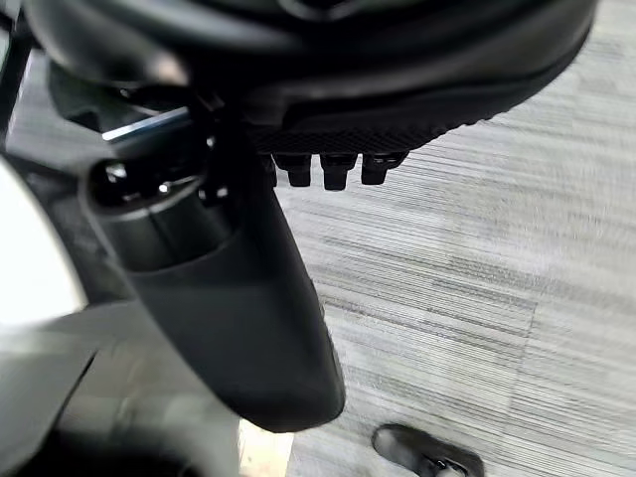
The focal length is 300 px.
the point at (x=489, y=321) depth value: 0.562 metres
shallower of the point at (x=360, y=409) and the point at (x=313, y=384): The point at (x=313, y=384)
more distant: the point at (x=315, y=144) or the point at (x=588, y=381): The point at (x=588, y=381)
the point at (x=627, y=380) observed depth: 0.509 metres
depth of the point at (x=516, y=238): 0.559 metres
